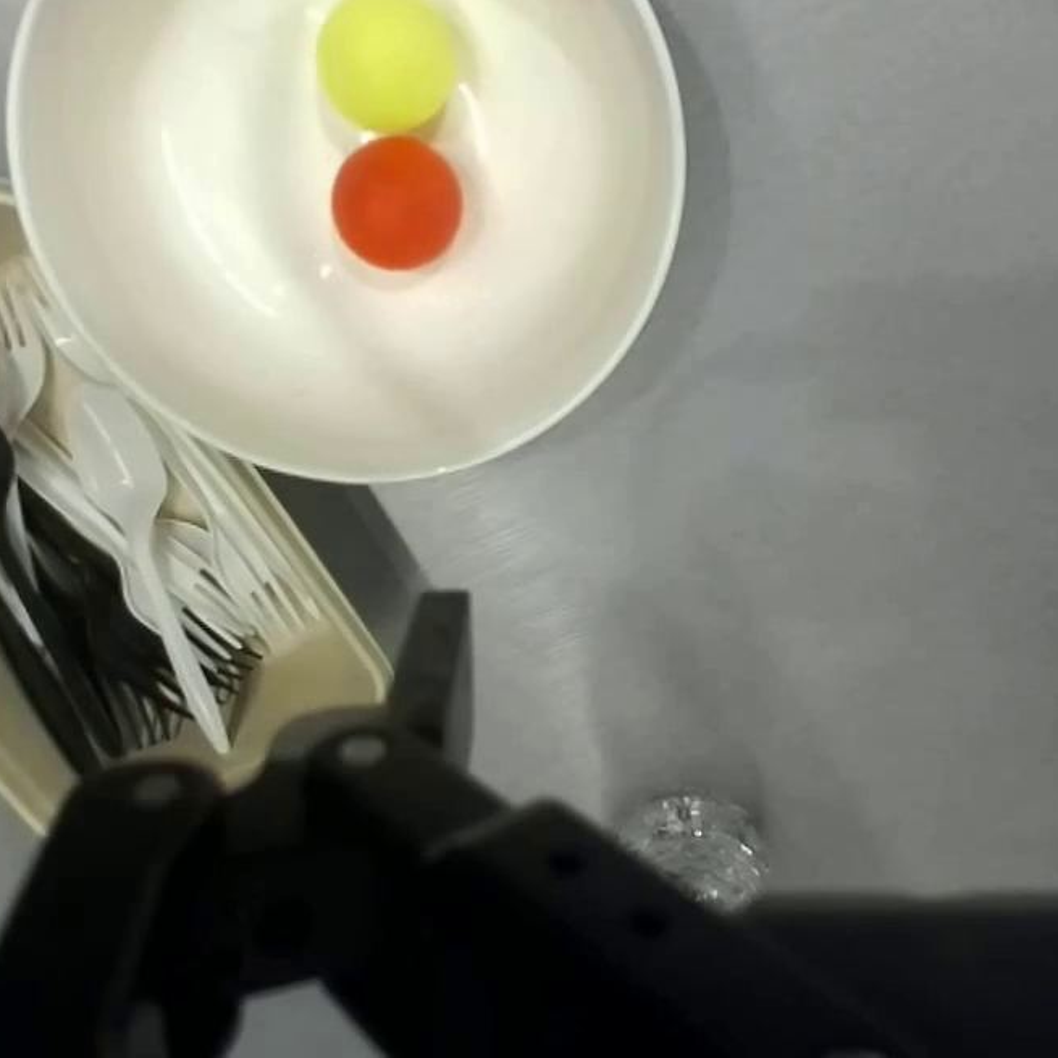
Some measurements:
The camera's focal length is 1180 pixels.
**Question:** Wider than 8.9 cm? I mean the red ball at (394, 183).
**Answer:** nope

**Question:** How far away does the yellow ball at (388, 42) sit from the point where this was shot (cm)? Just the number.
**Answer:** 33.8

**Question:** Give me the direct distance from the white bowl at (351, 373) to the red ball at (394, 183). Use cm. Just the number.
**Answer:** 6.4

